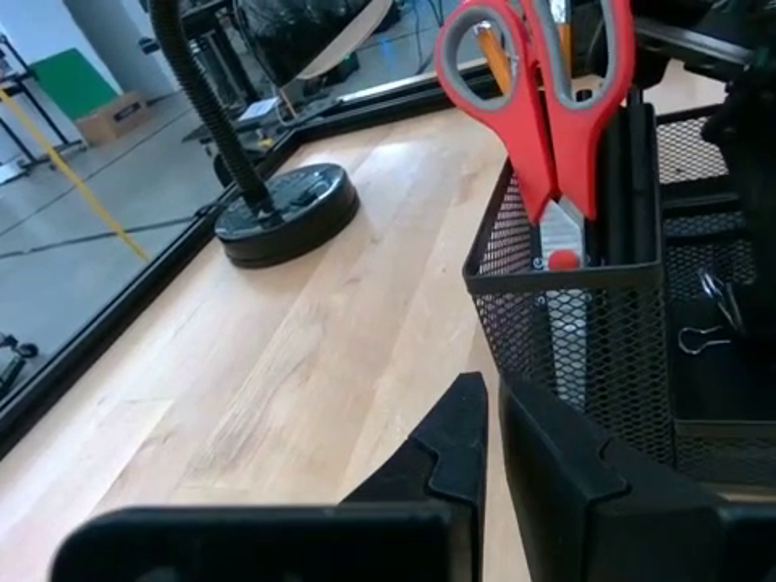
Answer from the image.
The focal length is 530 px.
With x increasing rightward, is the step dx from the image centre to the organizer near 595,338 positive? yes
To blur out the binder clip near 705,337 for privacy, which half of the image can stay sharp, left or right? left
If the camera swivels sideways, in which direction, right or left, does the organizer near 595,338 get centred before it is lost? right
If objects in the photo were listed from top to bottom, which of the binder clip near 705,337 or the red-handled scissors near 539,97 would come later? the binder clip
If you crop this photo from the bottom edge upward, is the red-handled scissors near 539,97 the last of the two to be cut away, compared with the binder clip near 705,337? yes
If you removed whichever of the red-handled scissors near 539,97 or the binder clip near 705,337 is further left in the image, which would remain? the binder clip
